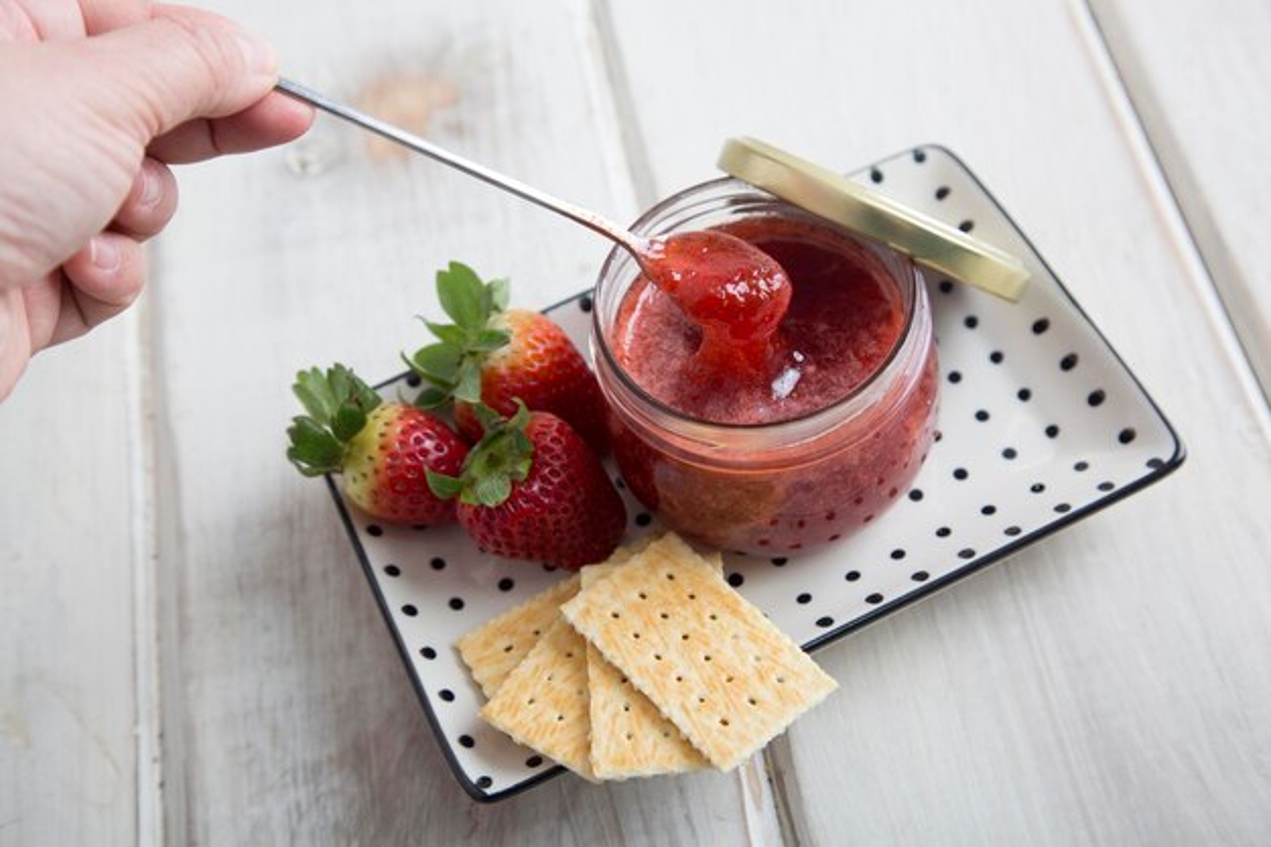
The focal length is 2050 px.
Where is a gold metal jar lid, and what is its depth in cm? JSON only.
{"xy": [874, 216], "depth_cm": 47.6}
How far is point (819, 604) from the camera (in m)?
0.484
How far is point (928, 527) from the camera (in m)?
0.494
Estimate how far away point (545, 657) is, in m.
0.479
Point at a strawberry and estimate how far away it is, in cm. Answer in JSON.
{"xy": [504, 360], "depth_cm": 49.9}
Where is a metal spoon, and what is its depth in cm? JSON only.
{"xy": [476, 169], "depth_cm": 46.2}
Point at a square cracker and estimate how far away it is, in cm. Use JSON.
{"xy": [699, 650], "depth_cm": 47.2}
